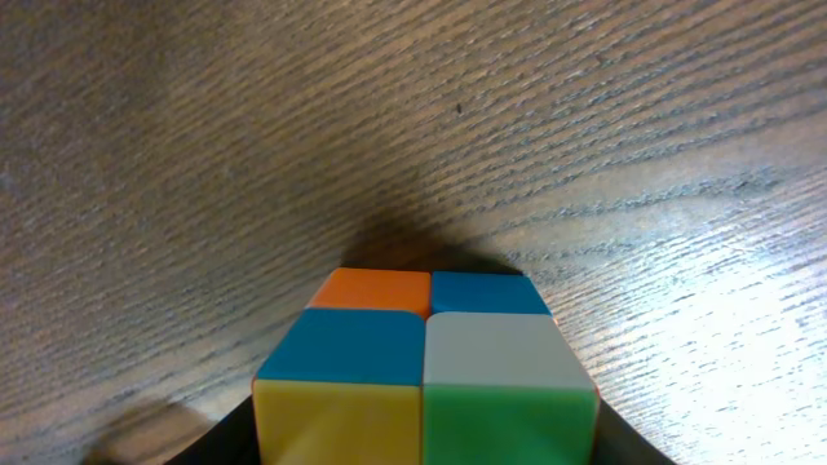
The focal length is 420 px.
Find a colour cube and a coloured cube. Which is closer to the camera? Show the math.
Colour cube: at (423, 372), depth ≈ 6.5 cm
Coloured cube: at (368, 289), depth ≈ 9.6 cm
Comparison: 6.5 < 9.6
Answer: colour cube
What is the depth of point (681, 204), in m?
0.100
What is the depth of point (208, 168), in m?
0.109
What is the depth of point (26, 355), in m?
0.126
